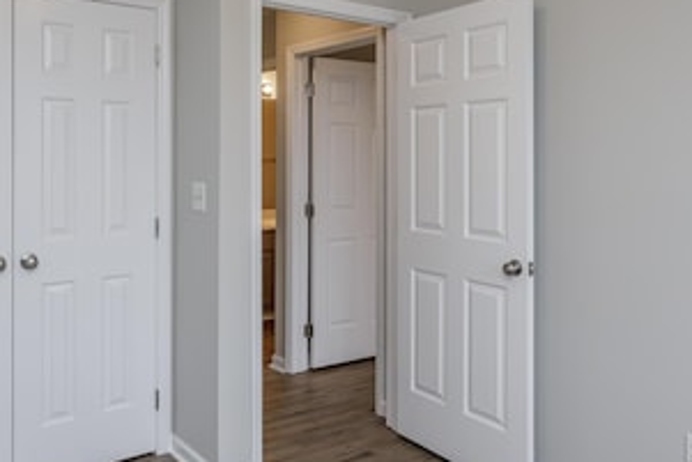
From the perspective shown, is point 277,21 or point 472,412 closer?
point 472,412

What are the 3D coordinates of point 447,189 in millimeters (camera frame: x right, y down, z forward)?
(440, -191, 3029)

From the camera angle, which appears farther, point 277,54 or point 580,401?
point 277,54

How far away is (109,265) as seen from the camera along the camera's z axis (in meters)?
3.00

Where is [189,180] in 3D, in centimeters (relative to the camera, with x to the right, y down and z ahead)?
(-68, -23, 301)

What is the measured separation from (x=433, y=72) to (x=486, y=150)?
48 centimetres

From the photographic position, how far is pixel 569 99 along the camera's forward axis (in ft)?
9.00

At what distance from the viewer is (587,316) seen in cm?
275

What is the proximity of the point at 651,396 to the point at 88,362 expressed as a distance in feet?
7.30

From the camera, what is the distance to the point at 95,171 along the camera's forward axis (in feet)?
9.57

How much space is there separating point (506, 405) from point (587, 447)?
0.33m

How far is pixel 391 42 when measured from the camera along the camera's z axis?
3.32 metres

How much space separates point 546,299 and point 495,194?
0.49 metres

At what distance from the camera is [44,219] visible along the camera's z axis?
2811 mm

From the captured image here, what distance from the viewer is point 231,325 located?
9.49ft

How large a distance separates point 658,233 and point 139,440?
232 centimetres

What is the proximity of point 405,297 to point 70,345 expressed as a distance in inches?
59.2

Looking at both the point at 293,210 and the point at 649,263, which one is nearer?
the point at 649,263

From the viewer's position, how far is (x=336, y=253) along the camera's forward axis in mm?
4510

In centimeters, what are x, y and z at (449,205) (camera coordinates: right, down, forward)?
(45, -12, 303)

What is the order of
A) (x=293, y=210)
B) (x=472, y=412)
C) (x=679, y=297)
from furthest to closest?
(x=293, y=210)
(x=472, y=412)
(x=679, y=297)

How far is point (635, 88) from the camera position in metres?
2.51

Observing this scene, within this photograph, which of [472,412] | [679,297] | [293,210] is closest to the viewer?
[679,297]
